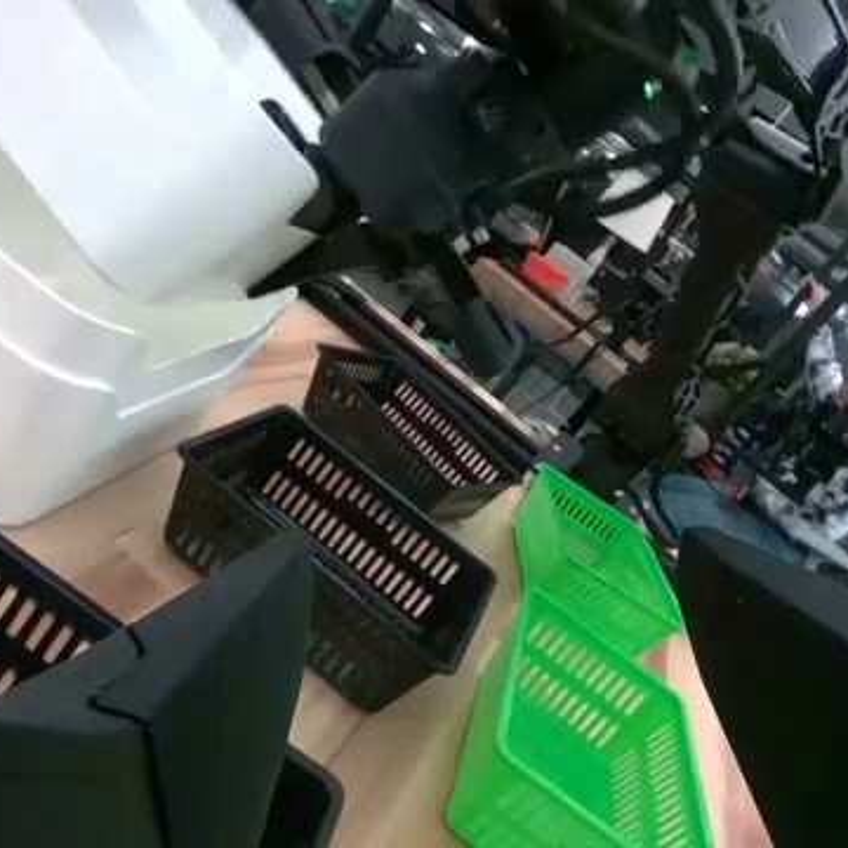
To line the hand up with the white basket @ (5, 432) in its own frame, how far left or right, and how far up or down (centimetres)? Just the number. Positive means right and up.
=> (-16.4, -4.0)
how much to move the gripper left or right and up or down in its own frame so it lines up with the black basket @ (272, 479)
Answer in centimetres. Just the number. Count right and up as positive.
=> (-9.5, -11.4)
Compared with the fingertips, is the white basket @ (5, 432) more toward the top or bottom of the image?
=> Top.
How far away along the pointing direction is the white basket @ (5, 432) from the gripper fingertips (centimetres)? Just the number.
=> 16.4
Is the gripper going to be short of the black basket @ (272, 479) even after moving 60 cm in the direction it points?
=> Nope.
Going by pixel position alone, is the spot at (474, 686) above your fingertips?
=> Nope.
